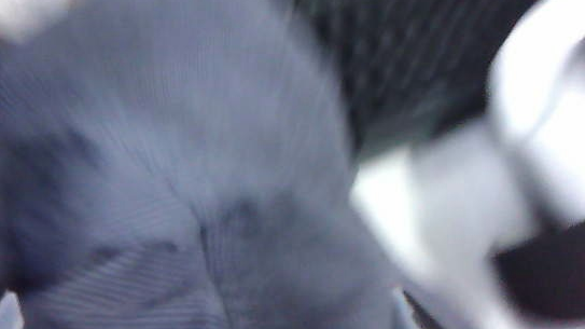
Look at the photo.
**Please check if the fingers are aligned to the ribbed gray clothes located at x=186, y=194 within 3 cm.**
yes

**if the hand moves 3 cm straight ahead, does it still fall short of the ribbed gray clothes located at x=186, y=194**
yes

